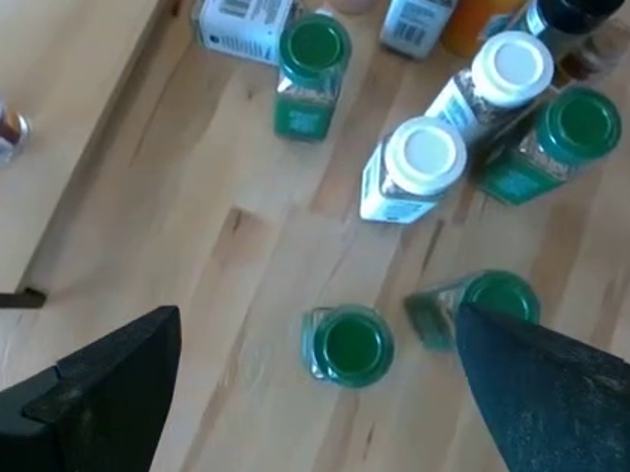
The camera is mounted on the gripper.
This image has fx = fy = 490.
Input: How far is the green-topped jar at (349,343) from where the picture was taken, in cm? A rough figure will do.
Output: 27 centimetres
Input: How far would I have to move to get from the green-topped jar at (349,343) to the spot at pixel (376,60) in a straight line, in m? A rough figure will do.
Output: 0.26 metres
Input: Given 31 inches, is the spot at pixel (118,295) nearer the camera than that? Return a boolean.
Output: true
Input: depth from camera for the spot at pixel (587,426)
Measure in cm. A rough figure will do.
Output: 7 centimetres
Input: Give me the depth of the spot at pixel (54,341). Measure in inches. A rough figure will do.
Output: 14 inches
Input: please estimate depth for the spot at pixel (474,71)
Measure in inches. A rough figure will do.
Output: 12 inches
